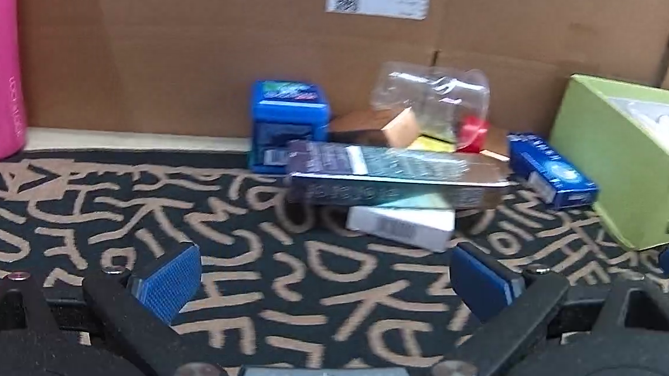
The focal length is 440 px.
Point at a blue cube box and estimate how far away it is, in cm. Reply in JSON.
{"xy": [288, 120], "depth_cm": 29.8}
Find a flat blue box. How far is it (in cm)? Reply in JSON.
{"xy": [553, 173], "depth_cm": 34.4}
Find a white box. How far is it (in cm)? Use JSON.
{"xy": [401, 226], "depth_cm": 26.4}
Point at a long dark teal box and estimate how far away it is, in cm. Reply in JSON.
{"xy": [398, 181], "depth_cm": 26.0}
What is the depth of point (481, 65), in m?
0.364
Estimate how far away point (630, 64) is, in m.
0.401
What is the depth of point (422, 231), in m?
0.263
